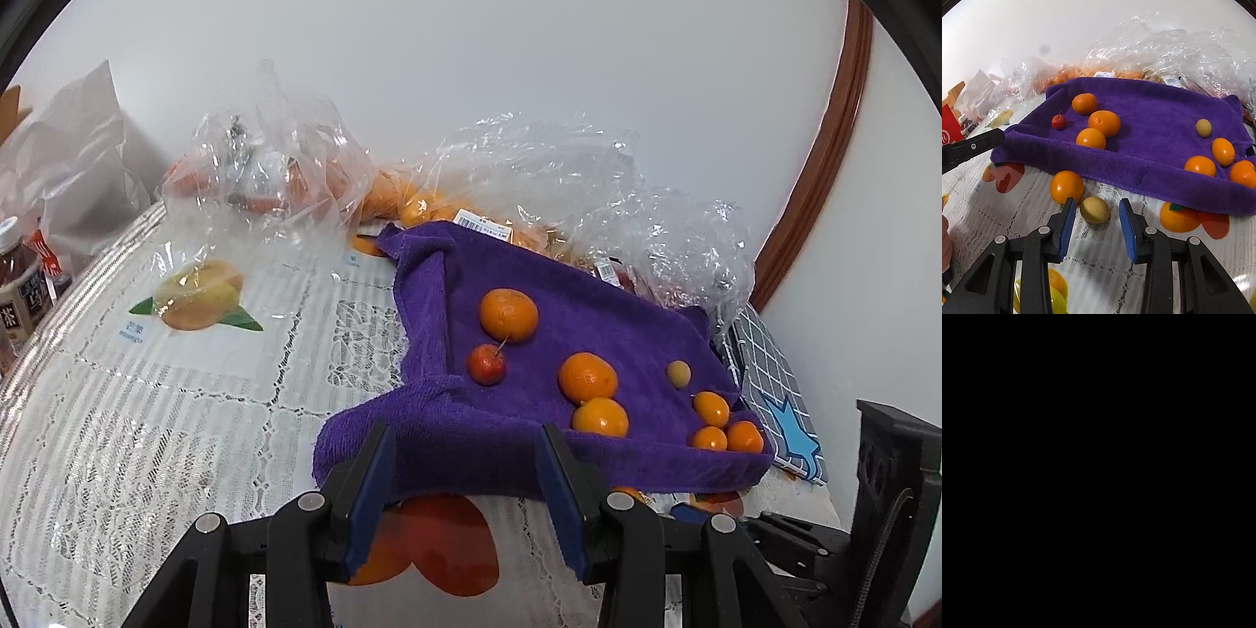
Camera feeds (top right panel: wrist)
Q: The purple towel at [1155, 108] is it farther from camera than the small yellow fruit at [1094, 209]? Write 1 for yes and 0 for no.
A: 1
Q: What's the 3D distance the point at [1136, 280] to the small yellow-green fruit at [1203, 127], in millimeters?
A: around 202 mm
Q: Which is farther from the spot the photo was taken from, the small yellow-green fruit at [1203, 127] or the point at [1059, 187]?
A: the small yellow-green fruit at [1203, 127]
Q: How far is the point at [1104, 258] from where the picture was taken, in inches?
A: around 4.0 in
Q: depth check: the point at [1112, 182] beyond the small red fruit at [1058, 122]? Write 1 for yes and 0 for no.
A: 0
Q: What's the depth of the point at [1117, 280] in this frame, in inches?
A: around 3.4 in
